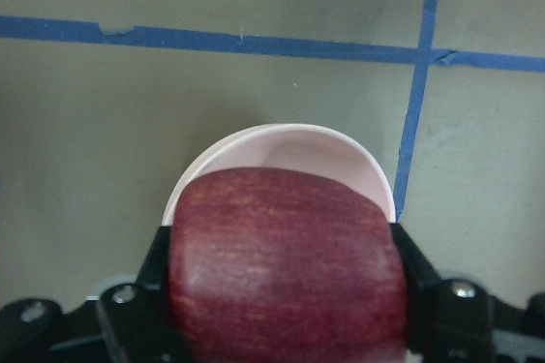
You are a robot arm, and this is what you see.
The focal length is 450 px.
**Estimate the straight-line distance from the gripper tips to the apple @ [287, 270]. Tell me briefly.**
43 mm from the fingertips.

